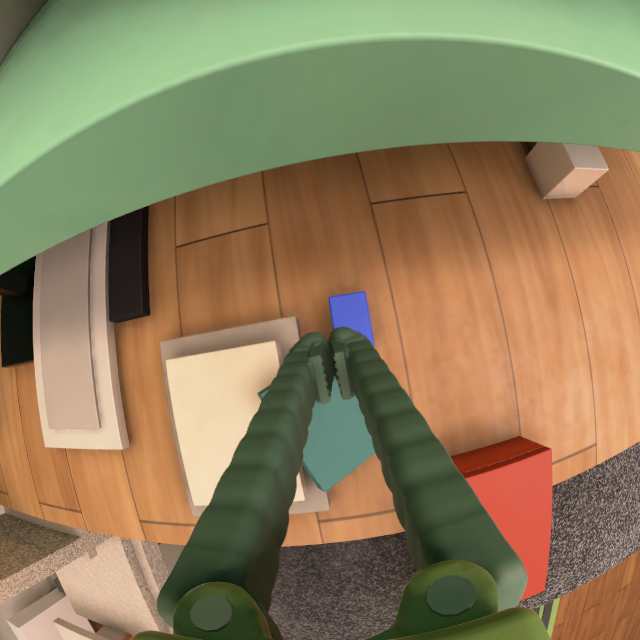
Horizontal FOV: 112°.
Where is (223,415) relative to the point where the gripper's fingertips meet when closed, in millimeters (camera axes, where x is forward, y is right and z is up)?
(88, -108, -71)

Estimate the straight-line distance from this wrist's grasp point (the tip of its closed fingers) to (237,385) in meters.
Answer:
0.135

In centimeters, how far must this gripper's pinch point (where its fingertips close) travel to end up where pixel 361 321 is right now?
11.4

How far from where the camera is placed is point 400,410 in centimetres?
12.0

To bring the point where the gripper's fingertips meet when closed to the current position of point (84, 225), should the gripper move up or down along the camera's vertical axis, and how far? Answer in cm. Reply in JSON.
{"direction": "up", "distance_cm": 6.7}

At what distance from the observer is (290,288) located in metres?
0.379

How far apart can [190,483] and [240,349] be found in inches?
6.47

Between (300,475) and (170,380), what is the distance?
17.2 cm

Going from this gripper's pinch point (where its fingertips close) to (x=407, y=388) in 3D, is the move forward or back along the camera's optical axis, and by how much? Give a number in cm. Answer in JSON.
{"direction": "forward", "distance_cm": 12.1}

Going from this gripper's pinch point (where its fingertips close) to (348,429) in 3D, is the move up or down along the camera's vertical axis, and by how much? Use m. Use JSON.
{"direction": "down", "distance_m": 0.082}

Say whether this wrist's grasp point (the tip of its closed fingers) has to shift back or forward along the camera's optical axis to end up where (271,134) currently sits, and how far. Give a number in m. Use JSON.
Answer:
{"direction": "back", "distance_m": 0.145}

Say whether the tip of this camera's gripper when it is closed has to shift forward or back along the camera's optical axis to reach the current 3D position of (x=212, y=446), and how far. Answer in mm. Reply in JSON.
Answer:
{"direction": "forward", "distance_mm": 85}

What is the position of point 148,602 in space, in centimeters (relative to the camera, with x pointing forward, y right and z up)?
(54.0, -44.4, -73.2)

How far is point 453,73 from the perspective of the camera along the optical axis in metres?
0.067

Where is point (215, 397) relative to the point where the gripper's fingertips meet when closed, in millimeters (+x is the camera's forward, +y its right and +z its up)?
(91, -117, -53)

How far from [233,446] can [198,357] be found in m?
0.101

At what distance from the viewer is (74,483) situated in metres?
0.373

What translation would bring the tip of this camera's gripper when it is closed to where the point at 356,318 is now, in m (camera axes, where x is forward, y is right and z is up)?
(0.106, 0.030, 0.029)

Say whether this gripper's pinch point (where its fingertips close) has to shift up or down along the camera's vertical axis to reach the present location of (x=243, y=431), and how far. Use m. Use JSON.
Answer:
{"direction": "down", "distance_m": 0.086}

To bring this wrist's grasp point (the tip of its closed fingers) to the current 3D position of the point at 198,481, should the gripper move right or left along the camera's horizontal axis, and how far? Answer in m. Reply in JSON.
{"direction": "left", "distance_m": 0.141}
